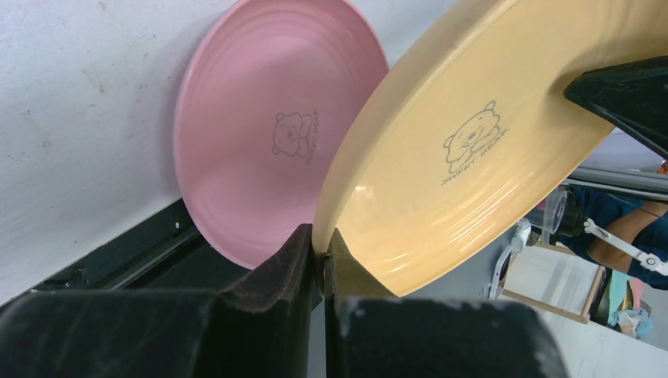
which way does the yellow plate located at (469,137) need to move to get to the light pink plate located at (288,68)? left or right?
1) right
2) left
2)
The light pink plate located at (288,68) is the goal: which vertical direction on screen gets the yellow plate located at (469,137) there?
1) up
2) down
1)
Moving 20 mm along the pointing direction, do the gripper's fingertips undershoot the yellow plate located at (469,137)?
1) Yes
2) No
1)
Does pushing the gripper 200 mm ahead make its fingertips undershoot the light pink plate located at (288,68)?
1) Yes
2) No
2)
